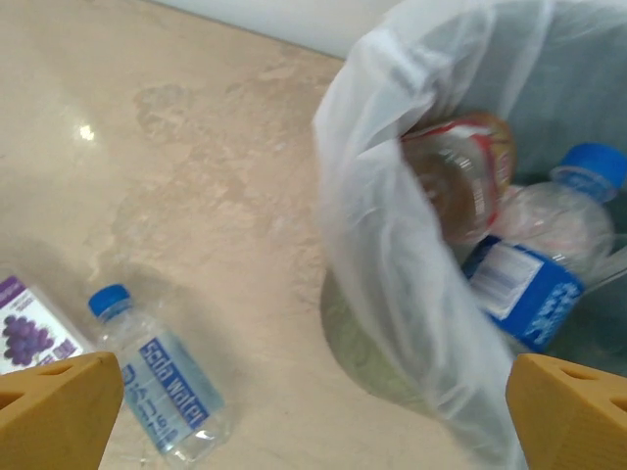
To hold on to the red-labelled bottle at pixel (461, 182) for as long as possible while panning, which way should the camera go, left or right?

Right

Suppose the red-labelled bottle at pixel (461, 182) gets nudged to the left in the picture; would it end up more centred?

Yes

